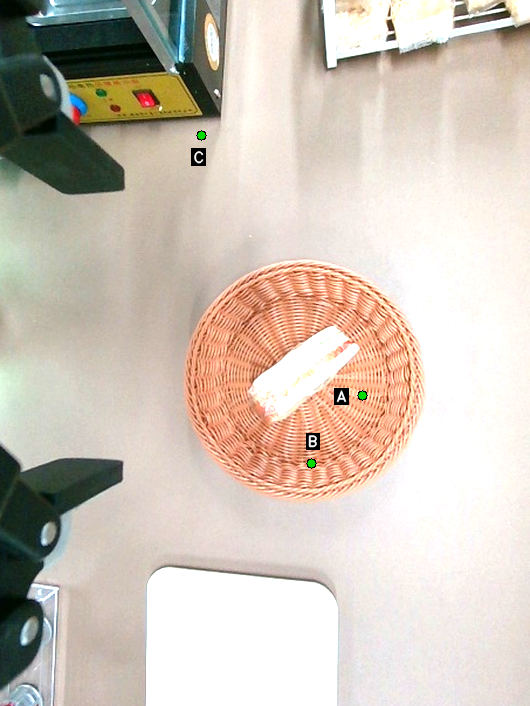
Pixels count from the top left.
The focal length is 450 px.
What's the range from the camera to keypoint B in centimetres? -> 58.3cm.
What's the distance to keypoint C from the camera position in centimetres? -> 65.1cm.
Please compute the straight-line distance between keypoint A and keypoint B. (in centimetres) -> 10.9cm.
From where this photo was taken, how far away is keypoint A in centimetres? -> 57.8cm.
